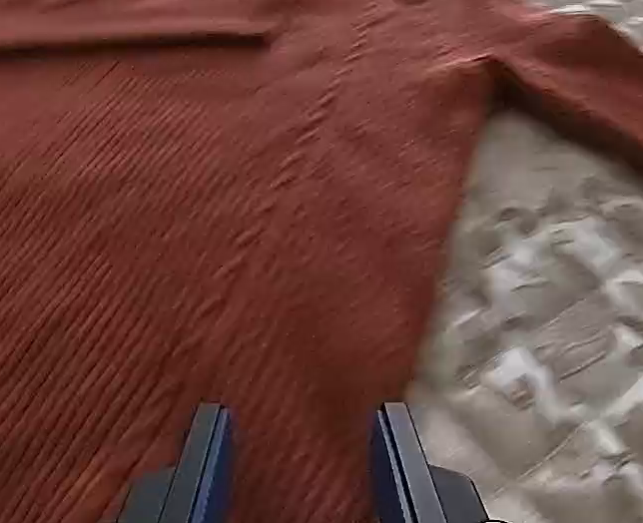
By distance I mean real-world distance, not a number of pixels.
Q: Tell me the distance between the spot at pixel column 580, row 170 and the spot at pixel column 227, row 403.
A: 5.9 in
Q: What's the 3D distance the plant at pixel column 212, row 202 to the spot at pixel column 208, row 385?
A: plant not visible
Q: I'm wondering how far the spot at pixel column 74, row 314 is from the rust sweater at pixel column 142, row 198.
A: 2.0 in
Q: camera to the spot at pixel column 56, row 170 longer than camera to the spot at pixel column 447, row 515?
A: yes
